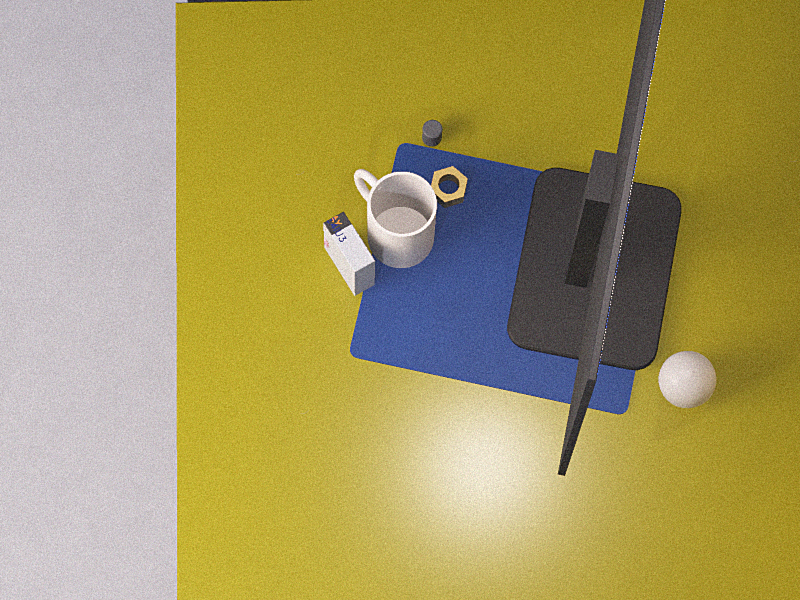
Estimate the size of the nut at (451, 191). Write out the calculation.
True size ≈ 4.3 cm
Edge pixels: (445, 169), (455, 204)
Apparent size = √((455 − 445)² + (204 − 169)²) = 36 px
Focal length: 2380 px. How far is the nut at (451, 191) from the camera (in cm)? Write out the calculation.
Depth = focal length × true size ÷ apparent size = 2380 × 4.3 ÷ 36 = 284.3 cm
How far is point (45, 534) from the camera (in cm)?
343.6
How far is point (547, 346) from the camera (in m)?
2.647
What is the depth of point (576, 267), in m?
2.612
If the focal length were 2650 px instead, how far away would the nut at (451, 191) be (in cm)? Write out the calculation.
Depth = focal length × true size ÷ apparent size = 2650 × 4.3 ÷ 36 = 316.5 cm
